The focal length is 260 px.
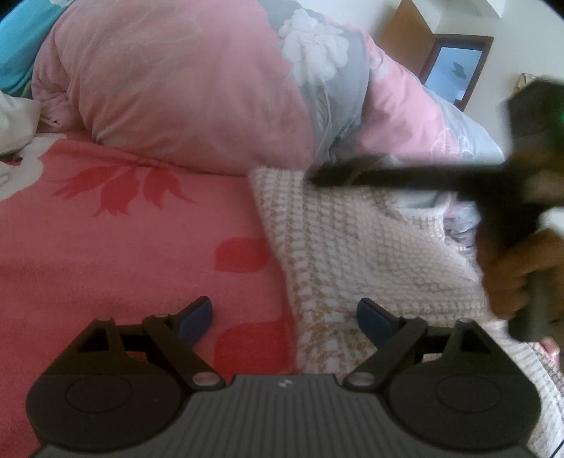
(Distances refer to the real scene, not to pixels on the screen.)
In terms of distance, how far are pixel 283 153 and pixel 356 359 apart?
258mm

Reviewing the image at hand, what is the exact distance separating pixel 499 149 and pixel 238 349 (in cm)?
60.2

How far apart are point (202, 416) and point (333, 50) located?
1.229ft

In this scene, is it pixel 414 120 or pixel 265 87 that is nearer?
pixel 265 87

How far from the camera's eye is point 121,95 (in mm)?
200

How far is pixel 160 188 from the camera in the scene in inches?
9.20

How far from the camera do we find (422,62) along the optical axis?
1938 millimetres

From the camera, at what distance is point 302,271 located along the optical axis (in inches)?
7.04

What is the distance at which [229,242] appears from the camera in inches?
8.41

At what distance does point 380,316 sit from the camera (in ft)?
0.381

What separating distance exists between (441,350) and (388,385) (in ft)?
0.134

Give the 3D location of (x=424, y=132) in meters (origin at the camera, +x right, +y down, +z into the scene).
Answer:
(0.213, -0.163, 0.334)

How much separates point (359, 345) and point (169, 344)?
0.326ft

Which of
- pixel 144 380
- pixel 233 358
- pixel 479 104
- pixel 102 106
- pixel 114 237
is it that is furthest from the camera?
pixel 479 104

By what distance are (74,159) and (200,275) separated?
0.661 feet

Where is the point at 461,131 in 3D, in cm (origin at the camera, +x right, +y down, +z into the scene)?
(31.7, -19.4, 36.3)

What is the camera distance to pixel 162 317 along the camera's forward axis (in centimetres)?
9.9

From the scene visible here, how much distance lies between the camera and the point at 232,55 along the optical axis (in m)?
0.227

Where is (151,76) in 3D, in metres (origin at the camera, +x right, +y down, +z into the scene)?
(-0.131, -0.162, 0.199)

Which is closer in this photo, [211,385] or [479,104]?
[211,385]

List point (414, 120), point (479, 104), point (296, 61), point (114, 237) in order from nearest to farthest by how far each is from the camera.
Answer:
point (114, 237) < point (296, 61) < point (414, 120) < point (479, 104)

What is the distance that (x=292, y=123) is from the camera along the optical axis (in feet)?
0.976

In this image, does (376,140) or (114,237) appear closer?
(114,237)
